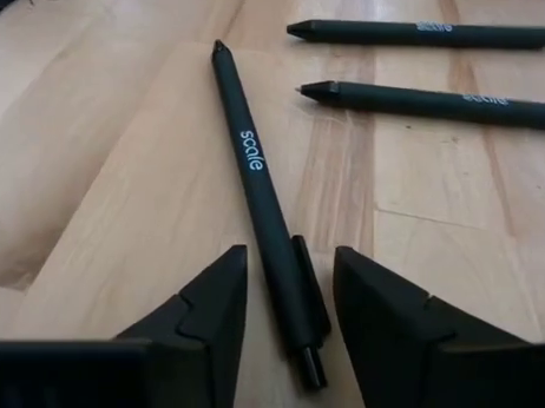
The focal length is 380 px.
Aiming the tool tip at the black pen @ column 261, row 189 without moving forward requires 7 mm left and 14 mm up.
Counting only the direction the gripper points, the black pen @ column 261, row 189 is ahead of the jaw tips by 23 mm.
